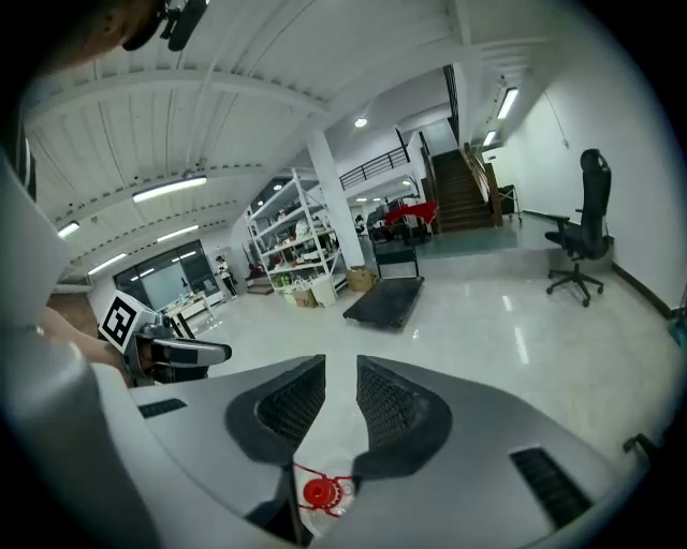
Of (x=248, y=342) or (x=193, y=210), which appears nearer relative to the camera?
(x=248, y=342)

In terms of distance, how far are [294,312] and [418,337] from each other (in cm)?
172.1

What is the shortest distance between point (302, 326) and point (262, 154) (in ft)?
10.110

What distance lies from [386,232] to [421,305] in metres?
3.068

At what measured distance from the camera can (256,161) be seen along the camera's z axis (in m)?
2.556

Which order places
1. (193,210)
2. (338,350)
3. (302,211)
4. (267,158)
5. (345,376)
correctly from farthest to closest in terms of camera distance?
(193,210) > (267,158) > (302,211) > (338,350) > (345,376)

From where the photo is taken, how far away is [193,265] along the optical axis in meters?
4.604

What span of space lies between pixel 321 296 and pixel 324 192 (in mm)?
1515

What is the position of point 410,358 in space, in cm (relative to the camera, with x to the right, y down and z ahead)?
(44.9, 51.4, 90.7)

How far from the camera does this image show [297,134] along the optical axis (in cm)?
203.4

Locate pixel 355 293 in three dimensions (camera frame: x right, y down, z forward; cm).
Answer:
(24.2, 23.6, 231.2)

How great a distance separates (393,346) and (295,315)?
146.5 centimetres

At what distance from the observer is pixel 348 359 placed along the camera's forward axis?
1084 mm

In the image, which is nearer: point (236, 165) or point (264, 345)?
point (264, 345)

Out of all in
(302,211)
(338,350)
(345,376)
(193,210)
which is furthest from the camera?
(193,210)

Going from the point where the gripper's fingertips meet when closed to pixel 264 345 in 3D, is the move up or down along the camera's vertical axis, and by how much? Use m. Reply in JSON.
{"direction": "down", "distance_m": 0.703}

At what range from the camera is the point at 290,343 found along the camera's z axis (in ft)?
4.972

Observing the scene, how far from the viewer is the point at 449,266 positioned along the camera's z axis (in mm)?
1778

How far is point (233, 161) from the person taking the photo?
2.212 m

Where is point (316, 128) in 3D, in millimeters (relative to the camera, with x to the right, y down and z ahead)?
(-336, -2201, 1884)

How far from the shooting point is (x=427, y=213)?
2360 mm

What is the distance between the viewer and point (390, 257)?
1.794 metres

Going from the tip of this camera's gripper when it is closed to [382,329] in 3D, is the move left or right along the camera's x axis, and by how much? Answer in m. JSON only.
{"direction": "right", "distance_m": 0.367}

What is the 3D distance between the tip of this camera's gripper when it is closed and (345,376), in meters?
1.021

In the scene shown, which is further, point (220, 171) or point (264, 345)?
point (220, 171)

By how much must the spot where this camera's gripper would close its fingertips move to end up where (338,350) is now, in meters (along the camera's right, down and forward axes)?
(0.005, 0.528, 1.115)

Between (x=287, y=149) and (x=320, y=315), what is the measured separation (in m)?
2.781
